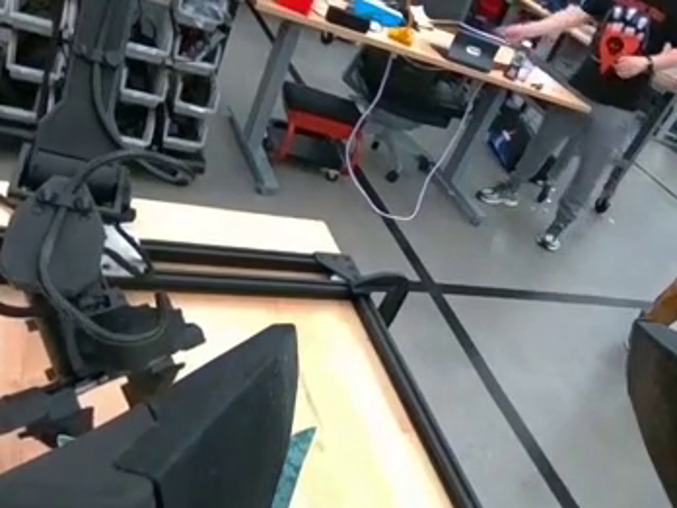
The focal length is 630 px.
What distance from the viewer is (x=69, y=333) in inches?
18.41

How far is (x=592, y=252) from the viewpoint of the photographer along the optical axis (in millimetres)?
3597

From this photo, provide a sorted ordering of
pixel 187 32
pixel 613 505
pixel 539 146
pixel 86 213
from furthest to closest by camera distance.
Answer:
pixel 539 146, pixel 187 32, pixel 613 505, pixel 86 213

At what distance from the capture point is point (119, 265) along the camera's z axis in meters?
0.734

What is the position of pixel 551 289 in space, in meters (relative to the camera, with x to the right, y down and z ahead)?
(1.061, 0.174, 3.027)

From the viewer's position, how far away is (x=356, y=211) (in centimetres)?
297.0

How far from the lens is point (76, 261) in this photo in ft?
1.433

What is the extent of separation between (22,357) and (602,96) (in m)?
2.981

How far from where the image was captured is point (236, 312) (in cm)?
78.5

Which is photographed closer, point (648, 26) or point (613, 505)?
point (613, 505)

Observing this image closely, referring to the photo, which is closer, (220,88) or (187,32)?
(187,32)

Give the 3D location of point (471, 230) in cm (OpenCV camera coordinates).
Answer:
(70.9, -12.4, 325.7)

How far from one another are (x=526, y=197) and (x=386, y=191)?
1146 mm

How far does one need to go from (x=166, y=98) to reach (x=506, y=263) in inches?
69.16

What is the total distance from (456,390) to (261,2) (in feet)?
5.168

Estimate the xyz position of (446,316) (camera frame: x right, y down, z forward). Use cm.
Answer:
(44.2, 25.1, 251.3)

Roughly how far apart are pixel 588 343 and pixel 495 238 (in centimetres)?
78.6

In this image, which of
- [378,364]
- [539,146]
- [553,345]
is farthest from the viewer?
[539,146]

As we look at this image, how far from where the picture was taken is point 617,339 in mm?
2843

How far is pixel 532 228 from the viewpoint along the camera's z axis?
3.560 m

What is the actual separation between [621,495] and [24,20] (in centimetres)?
255.6

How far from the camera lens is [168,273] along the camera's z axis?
30.39 inches

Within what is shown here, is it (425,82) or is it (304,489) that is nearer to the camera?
(304,489)
